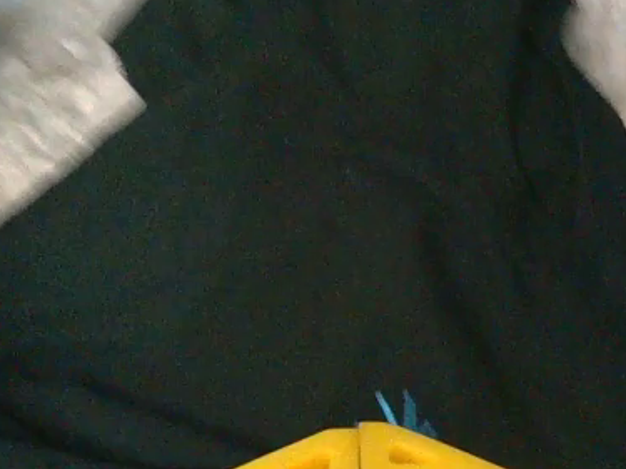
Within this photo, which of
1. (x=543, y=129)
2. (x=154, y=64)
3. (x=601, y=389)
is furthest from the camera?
(x=154, y=64)

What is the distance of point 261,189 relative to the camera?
1.385ft

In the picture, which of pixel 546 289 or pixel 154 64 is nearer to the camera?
pixel 546 289

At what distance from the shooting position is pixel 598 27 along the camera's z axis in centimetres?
34.1

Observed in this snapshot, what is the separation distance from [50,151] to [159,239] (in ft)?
0.593

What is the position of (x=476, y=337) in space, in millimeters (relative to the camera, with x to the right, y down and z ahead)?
(81, 51, 320)

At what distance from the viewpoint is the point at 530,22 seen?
0.357m

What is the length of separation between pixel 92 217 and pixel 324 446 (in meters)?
0.446

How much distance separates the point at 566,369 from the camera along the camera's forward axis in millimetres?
293

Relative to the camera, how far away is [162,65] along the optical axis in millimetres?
512

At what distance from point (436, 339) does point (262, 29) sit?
25.4cm

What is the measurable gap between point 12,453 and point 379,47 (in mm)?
337

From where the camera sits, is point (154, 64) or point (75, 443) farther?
point (154, 64)

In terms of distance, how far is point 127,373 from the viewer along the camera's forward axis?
422 mm

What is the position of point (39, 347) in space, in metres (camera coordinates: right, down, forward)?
(-0.188, 0.078, 0.462)

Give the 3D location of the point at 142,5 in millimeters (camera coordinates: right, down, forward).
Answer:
(-145, -196, 559)

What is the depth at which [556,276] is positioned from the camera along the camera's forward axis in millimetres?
308

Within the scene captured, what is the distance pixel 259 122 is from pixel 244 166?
32 millimetres

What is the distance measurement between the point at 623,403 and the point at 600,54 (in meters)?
0.181

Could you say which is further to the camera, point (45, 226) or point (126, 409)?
point (45, 226)

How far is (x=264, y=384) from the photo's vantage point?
14.63 inches

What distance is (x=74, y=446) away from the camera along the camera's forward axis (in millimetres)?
414

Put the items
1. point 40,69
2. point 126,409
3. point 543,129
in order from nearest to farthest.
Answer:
point 543,129 < point 126,409 < point 40,69
